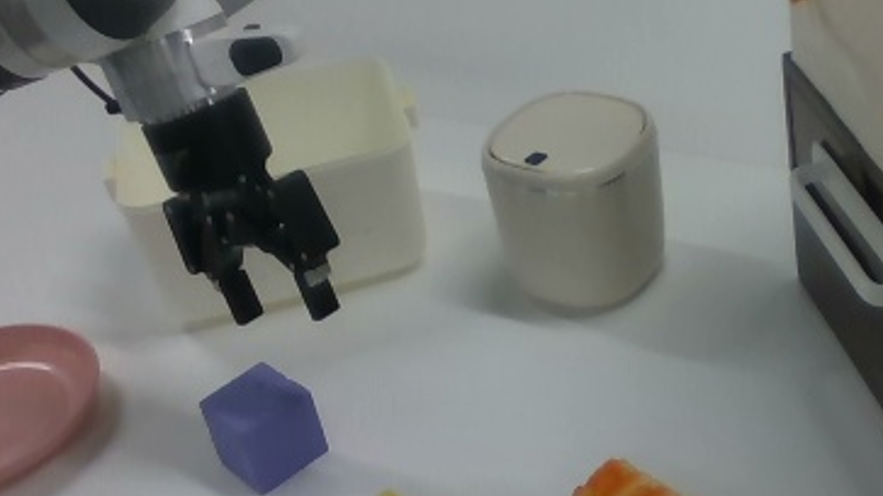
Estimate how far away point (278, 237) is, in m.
1.009
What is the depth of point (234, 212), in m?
1.009
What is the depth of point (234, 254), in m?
1.078
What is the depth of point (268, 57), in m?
0.979
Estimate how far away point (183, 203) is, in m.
1.066
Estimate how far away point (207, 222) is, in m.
1.030
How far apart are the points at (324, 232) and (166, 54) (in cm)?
15.5
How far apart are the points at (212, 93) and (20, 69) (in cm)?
13.4
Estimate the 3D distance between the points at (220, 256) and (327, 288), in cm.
9.6
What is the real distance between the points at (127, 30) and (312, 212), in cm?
17.6
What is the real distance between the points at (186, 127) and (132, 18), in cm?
10.9
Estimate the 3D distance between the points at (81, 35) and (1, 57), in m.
0.053
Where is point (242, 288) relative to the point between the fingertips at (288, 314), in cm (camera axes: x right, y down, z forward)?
-3.9, -1.8, 2.4
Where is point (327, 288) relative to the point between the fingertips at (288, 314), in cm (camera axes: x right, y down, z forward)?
3.6, -2.1, -4.2
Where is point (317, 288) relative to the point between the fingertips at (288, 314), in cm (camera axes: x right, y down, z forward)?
3.0, -2.1, -4.8
